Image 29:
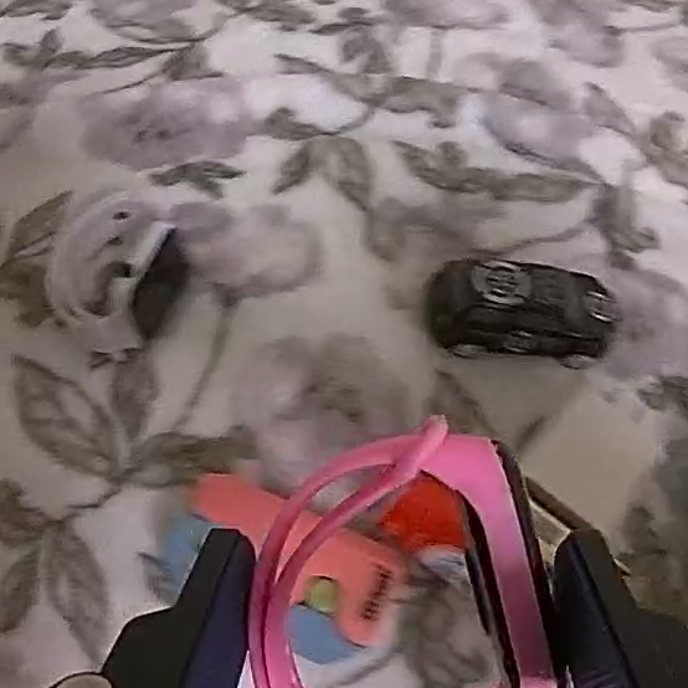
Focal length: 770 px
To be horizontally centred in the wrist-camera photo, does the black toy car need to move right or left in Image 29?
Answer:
Left.
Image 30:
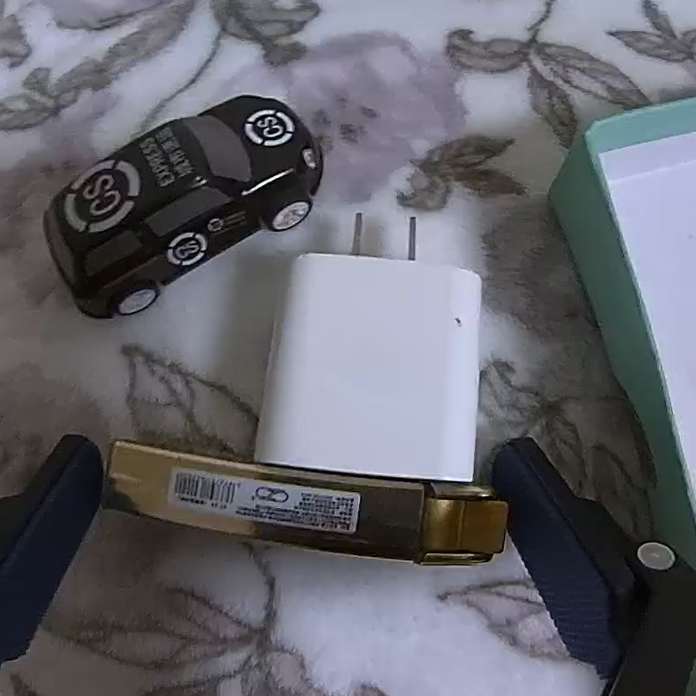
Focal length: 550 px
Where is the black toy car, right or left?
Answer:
Left.
